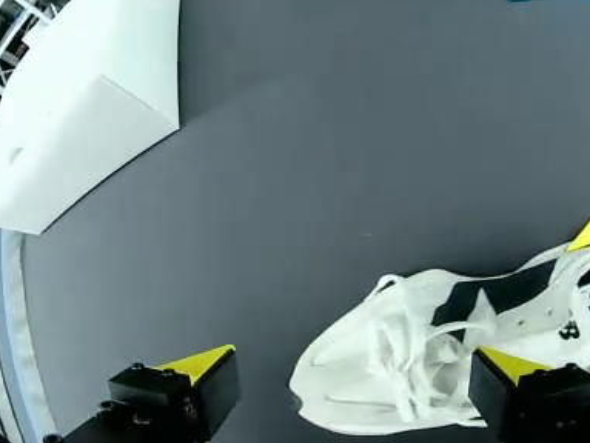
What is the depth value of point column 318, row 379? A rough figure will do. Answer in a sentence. Looking through the camera, point column 318, row 379 is about 20 centimeters away.
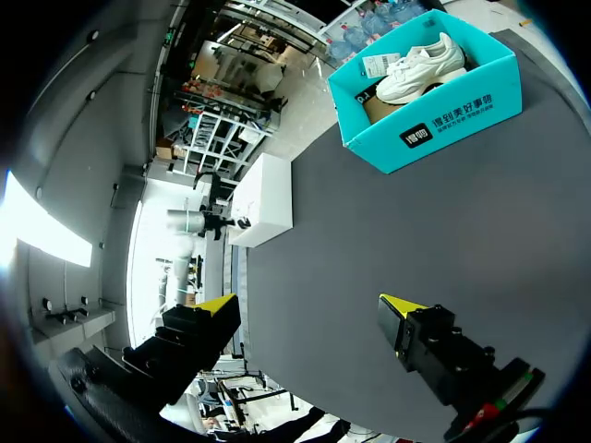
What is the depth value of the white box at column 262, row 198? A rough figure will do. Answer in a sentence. Looking through the camera, the white box at column 262, row 198 is about 67 centimeters away.
